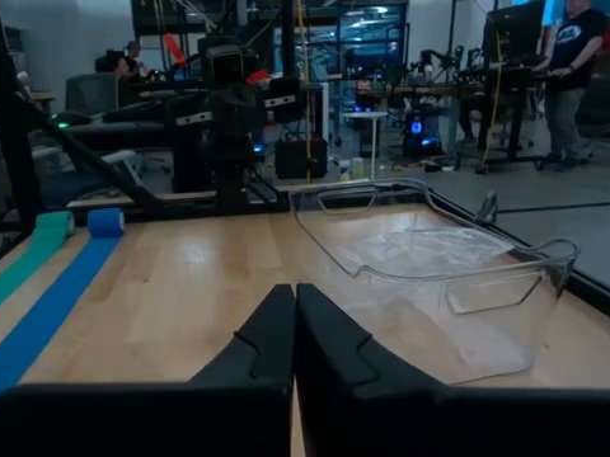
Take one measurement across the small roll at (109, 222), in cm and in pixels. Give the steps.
Actual size ≈ 5.9 cm
Endpoints: (88, 222), (123, 222)
Size in pixels = 123 - 88 = 35 px
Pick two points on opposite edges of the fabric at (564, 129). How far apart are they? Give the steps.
Actual size ≈ 55.1 cm
Endpoints: (564, 92), (564, 155)
Size in pixels = 155 - 92 = 63 px
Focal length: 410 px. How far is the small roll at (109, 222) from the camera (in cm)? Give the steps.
Depth = focal length * actual size / size in pixels = 410 * 5.9 / 35 = 69.1 cm
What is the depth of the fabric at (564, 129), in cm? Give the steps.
Depth = focal length * actual size / size in pixels = 410 * 55.1 / 63 = 358.6 cm
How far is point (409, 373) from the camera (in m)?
0.062
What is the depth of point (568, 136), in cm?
355.0
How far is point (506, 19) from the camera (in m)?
3.395
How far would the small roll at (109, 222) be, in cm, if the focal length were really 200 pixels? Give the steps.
Depth = focal length * actual size / size in pixels = 200 * 5.9 / 35 = 33.7 cm
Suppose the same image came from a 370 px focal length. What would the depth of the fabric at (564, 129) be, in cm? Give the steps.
Depth = focal length * actual size / size in pixels = 370 * 55.1 / 63 = 323.6 cm
